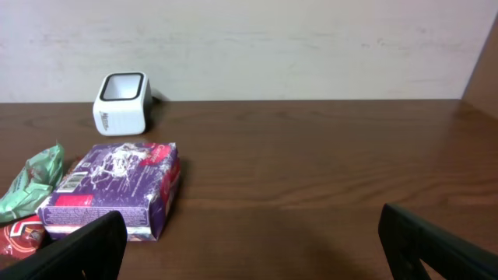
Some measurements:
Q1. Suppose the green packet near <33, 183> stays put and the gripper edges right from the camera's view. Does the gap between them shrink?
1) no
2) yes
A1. 1

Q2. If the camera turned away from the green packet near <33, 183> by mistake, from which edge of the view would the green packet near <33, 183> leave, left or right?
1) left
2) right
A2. 1

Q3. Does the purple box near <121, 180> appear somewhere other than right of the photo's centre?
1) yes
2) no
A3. 1

